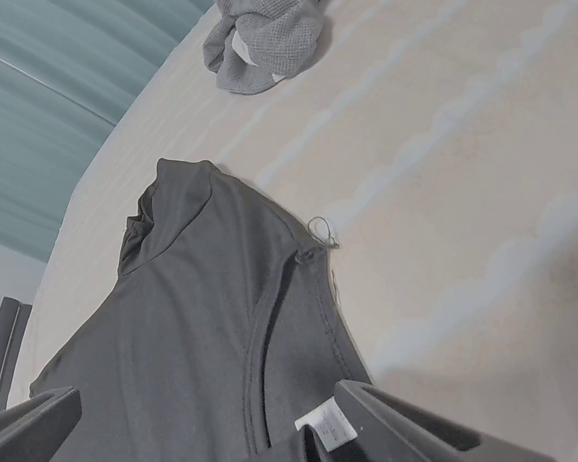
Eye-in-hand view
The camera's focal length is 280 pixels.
The front-to-back separation from pixel (355, 28) back to pixel (163, 172) is 96 mm.
Between pixel (145, 176) and pixel (331, 215), the more distant from the lens is pixel (145, 176).
Measured in 3D, the distance from pixel (239, 291) to pixel (163, 172) is 232 mm.
Pixel (270, 66) appears at a camera distance of 263 mm.
Between pixel (274, 253) and pixel (331, 215), the distance is 41 mm.
